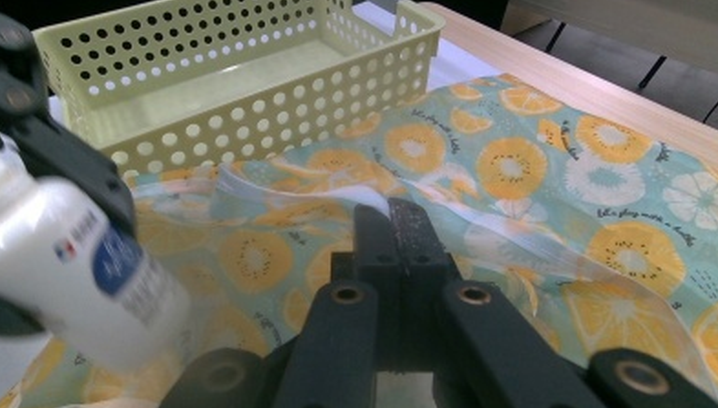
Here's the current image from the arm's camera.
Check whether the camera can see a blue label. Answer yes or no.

yes

